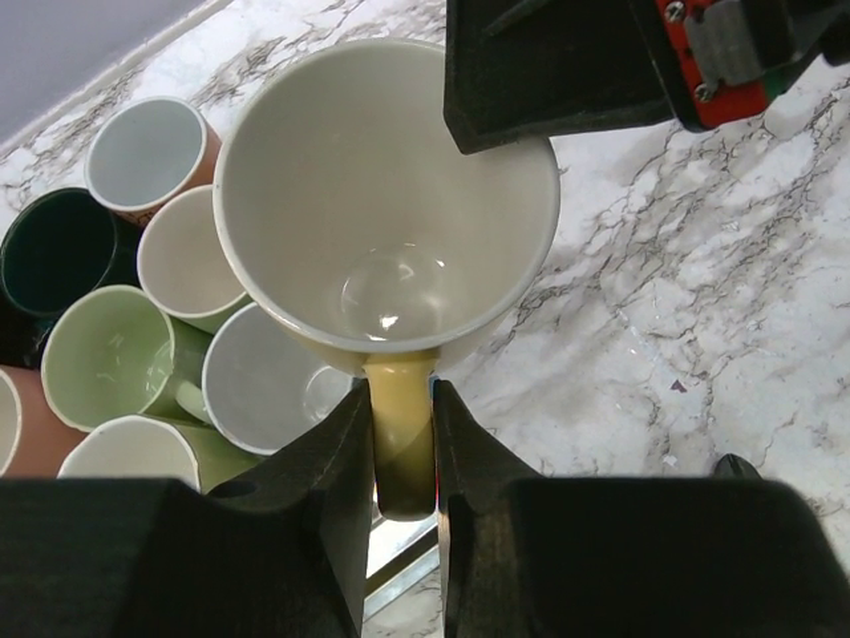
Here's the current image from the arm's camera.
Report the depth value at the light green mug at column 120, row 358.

34.9 centimetres

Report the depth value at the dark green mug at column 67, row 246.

36.3 centimetres

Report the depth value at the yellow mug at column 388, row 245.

18.4 centimetres

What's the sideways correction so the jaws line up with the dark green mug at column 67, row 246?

left 24.8 centimetres

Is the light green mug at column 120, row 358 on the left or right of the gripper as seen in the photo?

left

